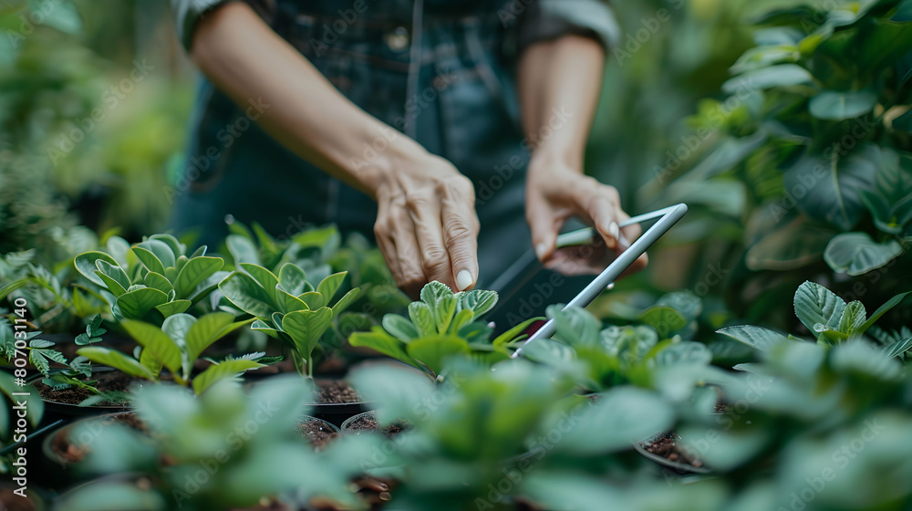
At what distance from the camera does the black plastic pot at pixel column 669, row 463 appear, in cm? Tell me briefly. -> The depth is 44.9 centimetres.
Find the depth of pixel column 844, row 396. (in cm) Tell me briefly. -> The depth is 34.4 centimetres.
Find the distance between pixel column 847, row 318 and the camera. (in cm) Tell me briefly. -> It's about 52.3 centimetres away.
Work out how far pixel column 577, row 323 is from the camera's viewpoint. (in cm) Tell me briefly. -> Maybe 47.2 centimetres.
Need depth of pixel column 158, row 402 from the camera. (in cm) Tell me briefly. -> Estimated at 34.3 centimetres.
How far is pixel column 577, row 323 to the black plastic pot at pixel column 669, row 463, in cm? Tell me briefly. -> Roughly 11.7 centimetres in a straight line.
